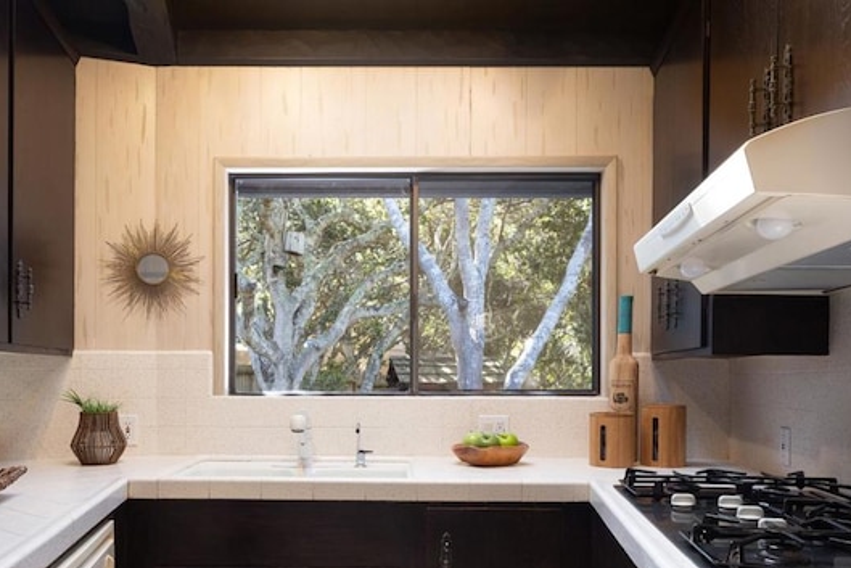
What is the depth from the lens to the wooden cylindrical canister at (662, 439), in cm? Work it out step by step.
Opposite edges: (662, 403), (662, 467)
Real size across the line of sight ≈ 21.2 cm
Apparent size = 467 - 403 = 64 px
Focal length ≈ 700 px
Distance from the camera = focal length · real size / apparent size = 700 · 21.2 / 64 = 231.9 cm
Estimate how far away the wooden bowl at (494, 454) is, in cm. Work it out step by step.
Opposite edges: (453, 453), (527, 452)
Real size across the line of sight ≈ 24.4 cm
Apparent size = √((527 - 453)² + (453 - 452)²) = 74 px
Distance from the camera = focal length · real size / apparent size = 700 · 24.4 / 74 = 230.8 cm
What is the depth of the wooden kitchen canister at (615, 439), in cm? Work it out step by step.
Opposite edges: (611, 411), (611, 468)
Real size across the line of sight ≈ 18.9 cm
Apparent size = 468 - 411 = 57 px
Distance from the camera = focal length · real size / apparent size = 700 · 18.9 / 57 = 232.1 cm
